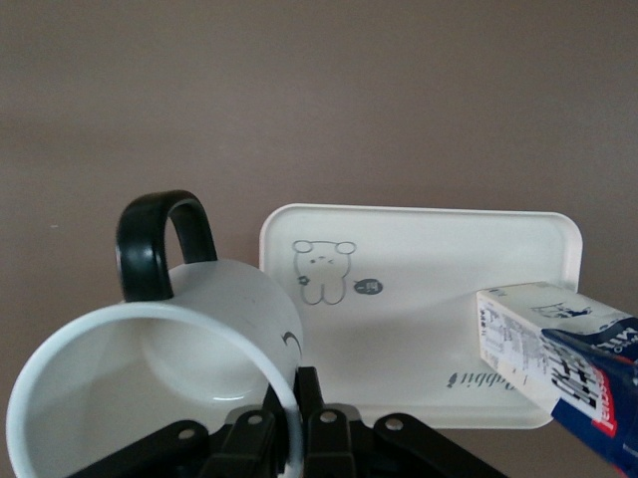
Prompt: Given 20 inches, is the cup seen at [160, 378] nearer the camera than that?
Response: yes

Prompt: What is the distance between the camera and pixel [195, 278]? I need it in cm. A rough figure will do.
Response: roughly 16 centimetres

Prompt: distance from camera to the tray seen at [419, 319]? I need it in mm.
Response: roughly 379 millimetres

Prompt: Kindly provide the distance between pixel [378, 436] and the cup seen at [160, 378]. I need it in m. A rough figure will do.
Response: roughly 0.14 metres

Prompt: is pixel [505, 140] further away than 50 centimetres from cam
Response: no

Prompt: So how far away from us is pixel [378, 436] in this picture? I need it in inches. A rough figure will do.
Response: roughly 4 inches

